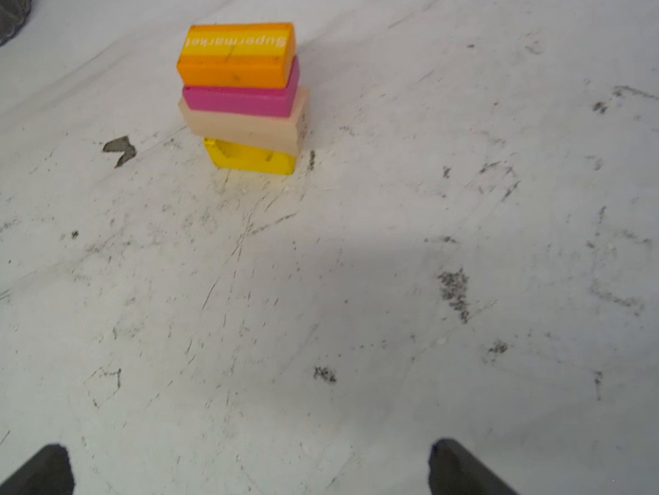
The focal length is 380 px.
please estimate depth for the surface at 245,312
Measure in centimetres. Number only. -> 22.7
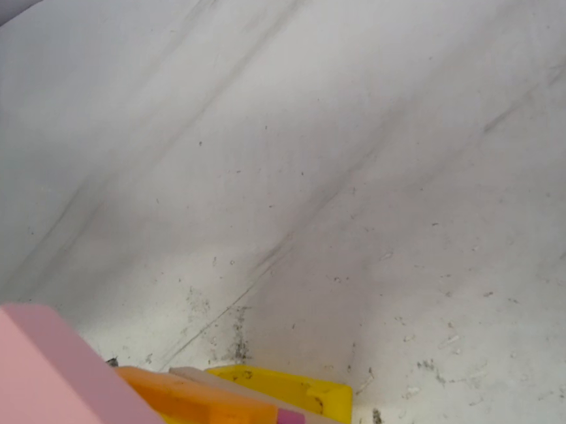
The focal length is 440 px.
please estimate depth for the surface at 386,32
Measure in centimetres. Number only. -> 20.7
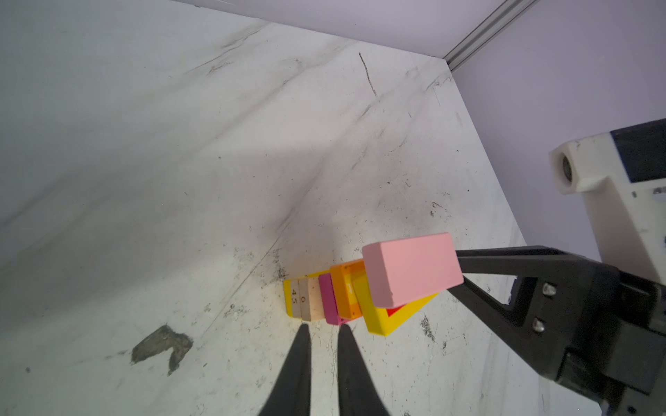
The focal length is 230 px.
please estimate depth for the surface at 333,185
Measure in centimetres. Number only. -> 26.0
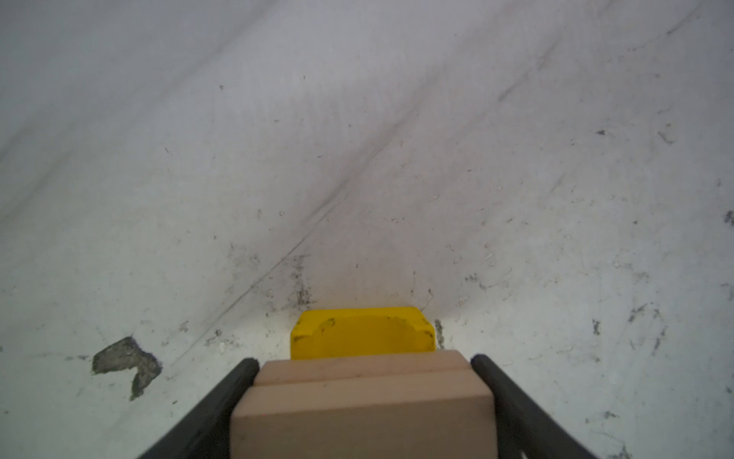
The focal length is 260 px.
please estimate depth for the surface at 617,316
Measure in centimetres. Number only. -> 13.6
